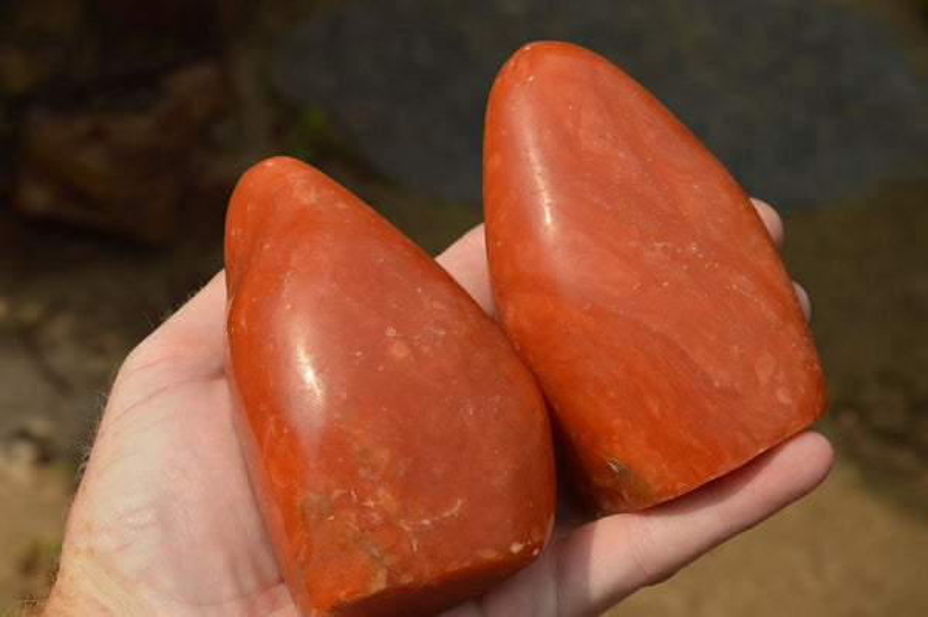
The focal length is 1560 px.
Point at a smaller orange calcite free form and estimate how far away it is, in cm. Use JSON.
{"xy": [638, 283], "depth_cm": 32.8}
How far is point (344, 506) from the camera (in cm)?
30.3
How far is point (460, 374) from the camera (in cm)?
31.4
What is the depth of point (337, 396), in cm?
30.7
